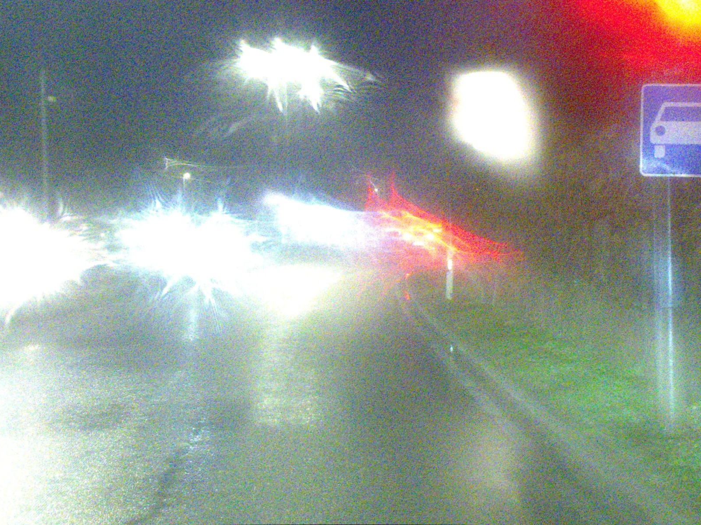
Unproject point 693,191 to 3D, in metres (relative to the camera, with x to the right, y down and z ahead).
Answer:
(2.72, -0.56, 11.92)

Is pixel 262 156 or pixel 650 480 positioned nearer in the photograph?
pixel 650 480

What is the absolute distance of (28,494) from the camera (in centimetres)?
866

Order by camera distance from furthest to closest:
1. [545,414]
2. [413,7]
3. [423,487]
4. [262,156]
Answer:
[262,156] → [413,7] → [545,414] → [423,487]

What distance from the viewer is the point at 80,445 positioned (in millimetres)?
10626

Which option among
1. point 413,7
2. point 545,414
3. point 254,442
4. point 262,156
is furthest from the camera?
point 262,156

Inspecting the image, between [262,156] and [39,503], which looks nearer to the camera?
[39,503]

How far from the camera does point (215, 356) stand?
17.9 m

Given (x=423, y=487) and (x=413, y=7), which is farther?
(x=413, y=7)

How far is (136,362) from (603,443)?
8.16 m

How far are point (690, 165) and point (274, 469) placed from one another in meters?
3.30

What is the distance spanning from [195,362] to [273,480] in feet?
27.6

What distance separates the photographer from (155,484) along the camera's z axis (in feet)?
29.5

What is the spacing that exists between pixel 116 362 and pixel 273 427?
18.8 ft

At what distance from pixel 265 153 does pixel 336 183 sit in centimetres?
366

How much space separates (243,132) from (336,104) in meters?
4.58

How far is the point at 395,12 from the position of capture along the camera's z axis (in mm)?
24232

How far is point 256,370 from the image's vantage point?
53.2 ft

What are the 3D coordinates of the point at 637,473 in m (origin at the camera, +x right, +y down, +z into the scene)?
(1.77, 1.30, 9.30)

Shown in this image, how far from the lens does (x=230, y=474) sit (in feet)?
30.1

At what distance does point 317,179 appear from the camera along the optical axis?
70.7 meters

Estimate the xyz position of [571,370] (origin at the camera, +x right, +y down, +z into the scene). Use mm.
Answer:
(2053, 1000, 13944)

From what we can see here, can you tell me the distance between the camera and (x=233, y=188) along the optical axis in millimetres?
70465
